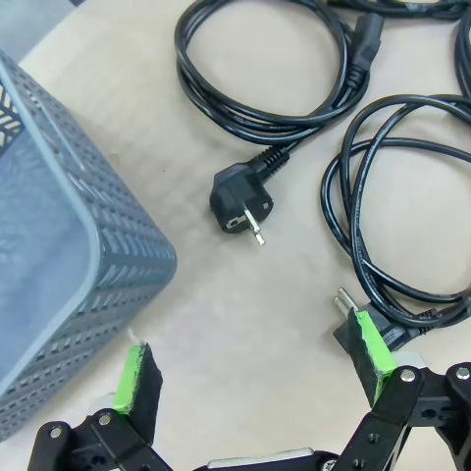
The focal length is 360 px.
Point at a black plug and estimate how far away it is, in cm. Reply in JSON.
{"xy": [239, 201], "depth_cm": 21.5}
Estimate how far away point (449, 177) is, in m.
0.23
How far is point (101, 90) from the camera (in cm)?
26.5
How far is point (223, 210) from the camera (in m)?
0.22
